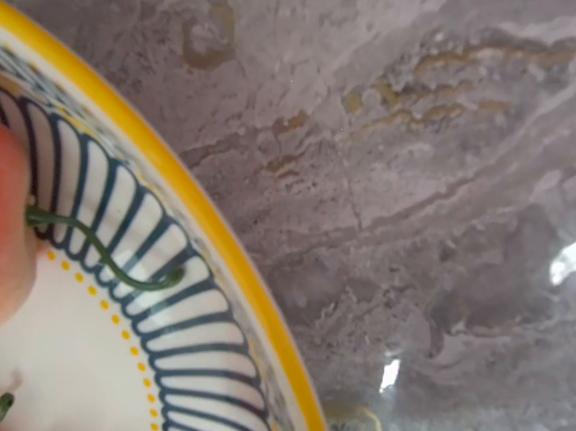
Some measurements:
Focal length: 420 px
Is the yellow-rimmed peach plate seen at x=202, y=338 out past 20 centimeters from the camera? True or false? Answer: false
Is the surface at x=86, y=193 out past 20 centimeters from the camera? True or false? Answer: false
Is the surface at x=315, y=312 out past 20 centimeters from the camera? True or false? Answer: false
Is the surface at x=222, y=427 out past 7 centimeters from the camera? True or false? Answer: true
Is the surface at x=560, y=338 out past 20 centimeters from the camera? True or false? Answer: false
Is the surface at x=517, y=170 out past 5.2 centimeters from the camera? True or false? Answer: true
